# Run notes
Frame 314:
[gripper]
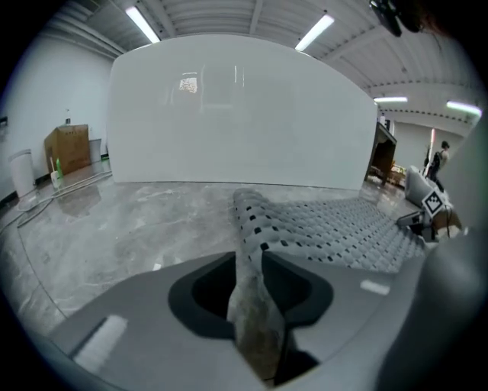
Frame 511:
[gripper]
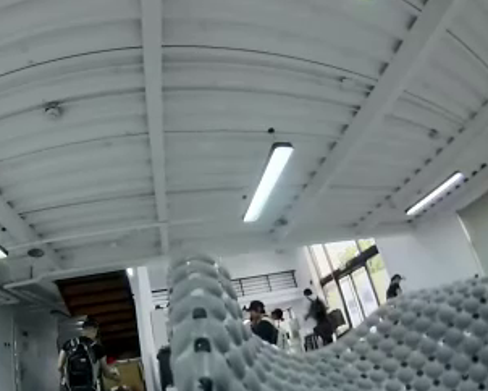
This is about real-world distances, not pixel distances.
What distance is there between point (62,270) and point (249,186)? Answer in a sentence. It comes to 281.3 cm.
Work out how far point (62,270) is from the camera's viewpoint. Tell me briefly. 275.2 cm from the camera.
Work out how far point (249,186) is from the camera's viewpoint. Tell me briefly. 299.3 cm or so.
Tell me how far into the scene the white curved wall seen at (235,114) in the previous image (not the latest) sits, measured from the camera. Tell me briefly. About 31.9 cm from the camera.
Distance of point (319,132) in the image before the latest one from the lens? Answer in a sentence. It's 37.6 cm away.
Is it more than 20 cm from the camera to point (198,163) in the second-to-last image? Yes.
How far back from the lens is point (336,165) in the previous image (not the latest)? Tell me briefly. About 44.7 cm from the camera.
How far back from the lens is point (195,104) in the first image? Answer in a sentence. I'd say 28.6 cm.
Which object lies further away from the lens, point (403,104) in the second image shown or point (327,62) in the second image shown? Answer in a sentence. Point (403,104) in the second image shown is further.
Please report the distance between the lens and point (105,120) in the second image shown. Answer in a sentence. It's roughly 173.7 cm from the lens.
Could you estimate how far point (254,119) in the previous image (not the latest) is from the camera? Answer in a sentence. I'd estimate 33.4 cm.
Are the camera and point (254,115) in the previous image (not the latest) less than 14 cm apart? No.
